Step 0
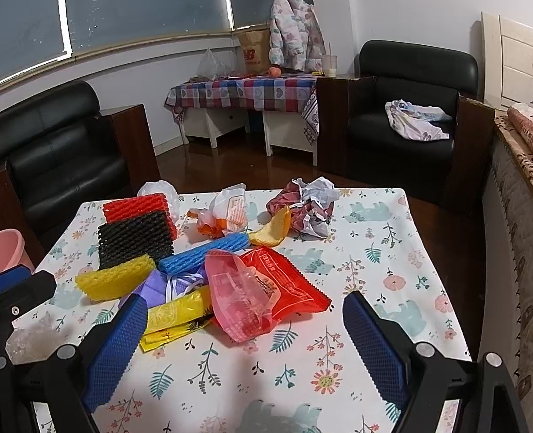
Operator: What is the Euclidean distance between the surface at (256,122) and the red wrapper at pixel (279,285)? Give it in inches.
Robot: My estimate is 88.4 inches.
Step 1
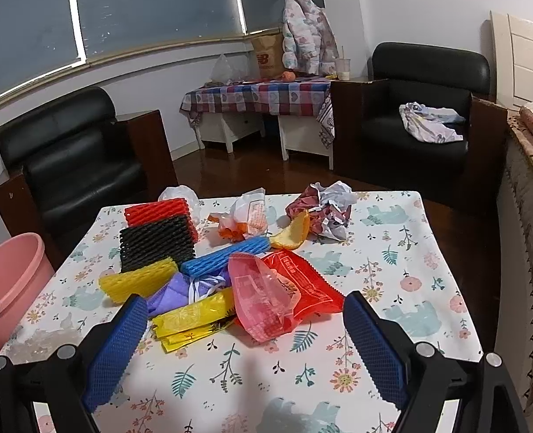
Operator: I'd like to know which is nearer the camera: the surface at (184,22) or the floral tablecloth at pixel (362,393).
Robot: The floral tablecloth at pixel (362,393) is nearer the lens.
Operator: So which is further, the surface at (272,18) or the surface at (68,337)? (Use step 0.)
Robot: Probably the surface at (272,18).
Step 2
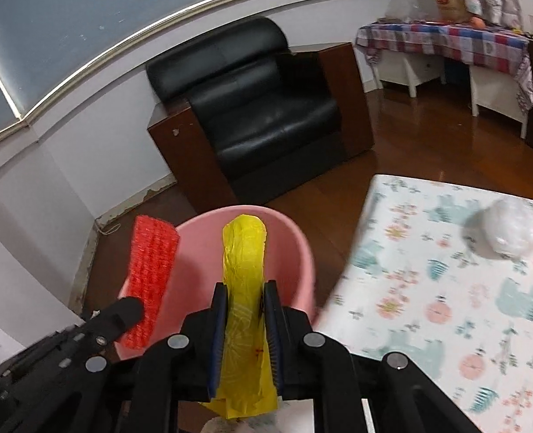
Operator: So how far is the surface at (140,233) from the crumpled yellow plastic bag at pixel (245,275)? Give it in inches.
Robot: 3.7 inches
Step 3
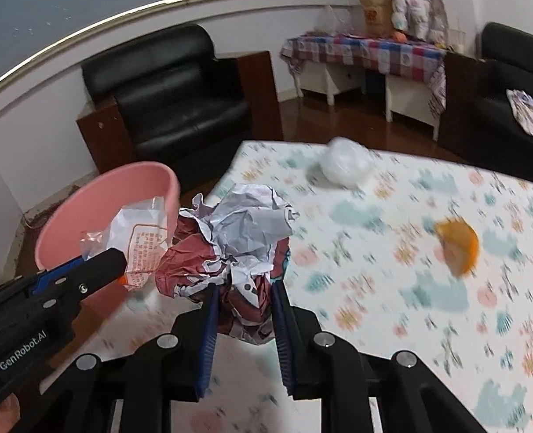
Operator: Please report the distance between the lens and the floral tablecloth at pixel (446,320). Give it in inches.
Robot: About 6.8 inches from the camera.
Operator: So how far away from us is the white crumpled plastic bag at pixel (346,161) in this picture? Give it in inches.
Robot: Its depth is about 11.4 inches.
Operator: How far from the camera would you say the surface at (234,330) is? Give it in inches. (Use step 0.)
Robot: 7.7 inches, roughly.
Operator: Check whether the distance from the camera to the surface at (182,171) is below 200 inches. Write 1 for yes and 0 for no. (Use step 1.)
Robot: 1
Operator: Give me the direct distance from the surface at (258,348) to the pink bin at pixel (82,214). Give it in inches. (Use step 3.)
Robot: My estimate is 14.2 inches.
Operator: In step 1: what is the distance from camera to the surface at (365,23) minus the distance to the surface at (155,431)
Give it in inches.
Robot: It's 52.0 inches farther away.
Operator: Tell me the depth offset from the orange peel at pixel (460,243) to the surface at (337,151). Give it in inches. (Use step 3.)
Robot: 3.1 inches more distance.
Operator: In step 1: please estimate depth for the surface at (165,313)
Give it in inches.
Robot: Depth: 8.4 inches.
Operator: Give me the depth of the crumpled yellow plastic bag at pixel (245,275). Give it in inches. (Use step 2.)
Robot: 4.6 inches from the camera.
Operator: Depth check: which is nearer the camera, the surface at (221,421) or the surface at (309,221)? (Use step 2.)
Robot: The surface at (221,421).
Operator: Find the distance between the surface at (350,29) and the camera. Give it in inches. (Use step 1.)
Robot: 59.6 inches.
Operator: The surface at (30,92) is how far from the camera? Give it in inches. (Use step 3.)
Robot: Its depth is about 41.5 inches.
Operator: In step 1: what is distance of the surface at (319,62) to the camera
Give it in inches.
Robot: The depth is 66.2 inches.
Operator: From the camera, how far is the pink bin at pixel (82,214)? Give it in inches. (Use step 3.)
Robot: I'd say 14.5 inches.
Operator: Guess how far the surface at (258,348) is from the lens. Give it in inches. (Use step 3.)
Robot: The depth is 7.4 inches.
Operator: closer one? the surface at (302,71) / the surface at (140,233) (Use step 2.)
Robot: The surface at (140,233), by the look of it.
